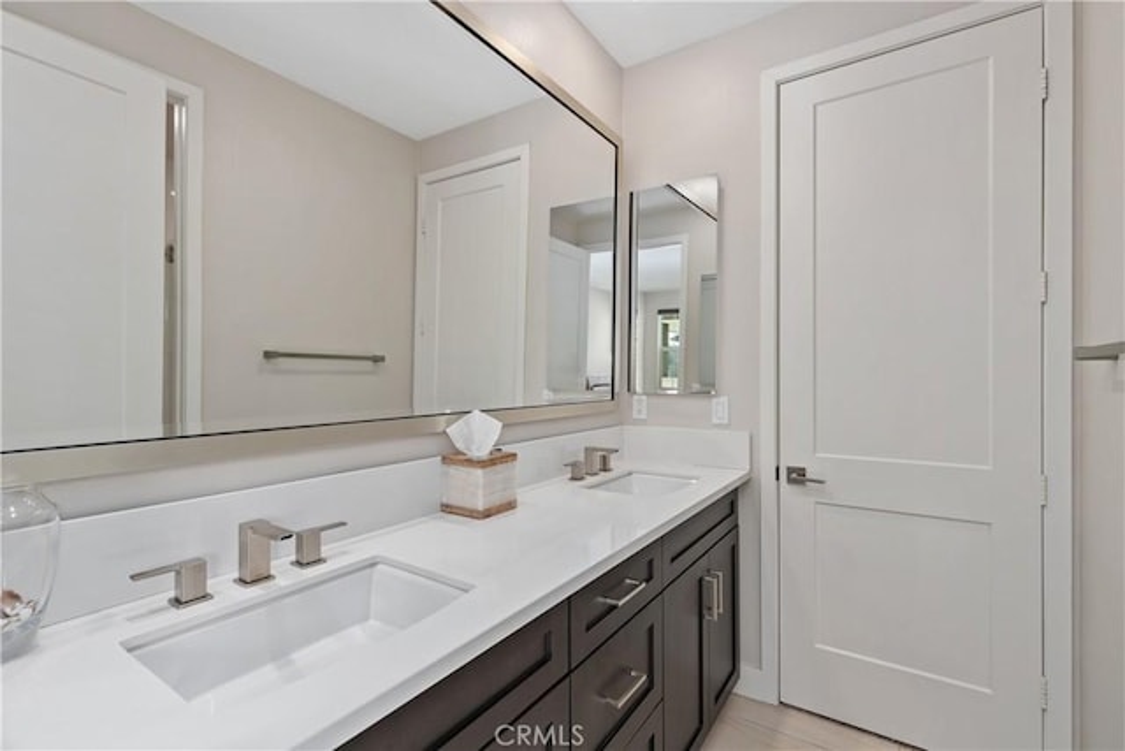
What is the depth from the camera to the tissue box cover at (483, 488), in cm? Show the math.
Edge pixels: (441, 484), (516, 484)
Physical size across the view ~ 20.3 cm
Apparent size = 516 - 441 = 75 px
Focal length ~ 550 px
Depth = focal length * physical size / apparent size = 550 * 20.3 / 75 = 148.9 cm
